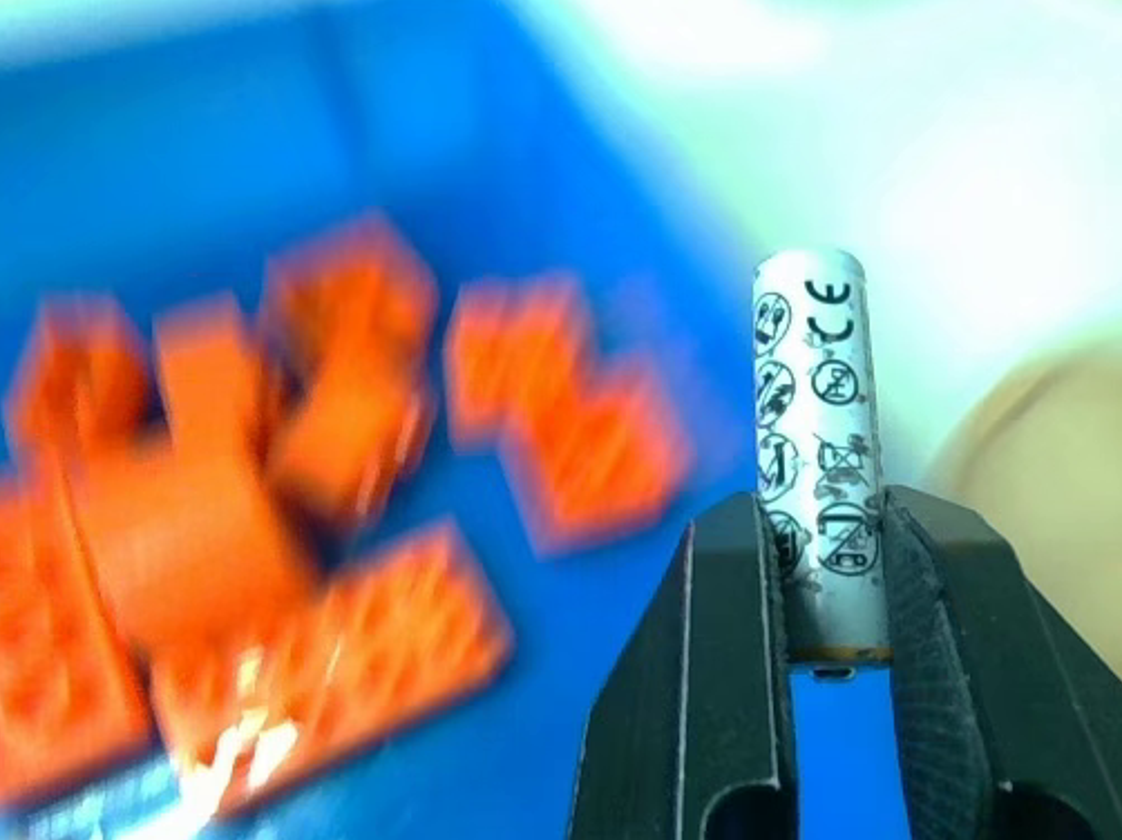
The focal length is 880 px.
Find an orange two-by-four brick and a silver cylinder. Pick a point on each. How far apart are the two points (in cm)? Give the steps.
Orange two-by-four brick: at (401, 635), depth ~ 18.0 cm
Silver cylinder: at (819, 443), depth ~ 9.9 cm
Gap in the image plane ~ 8.3 cm
Depth gap = 18.0 - 9.9 = 8.1 cm
Straight-line distance = sqrt(gap in the image plane**2 + depth gap**2) = sqrt(8.3**2 + 8.1**2) = 11.6 cm
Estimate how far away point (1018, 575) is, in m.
0.074
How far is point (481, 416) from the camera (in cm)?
21.0
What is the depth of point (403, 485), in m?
0.205
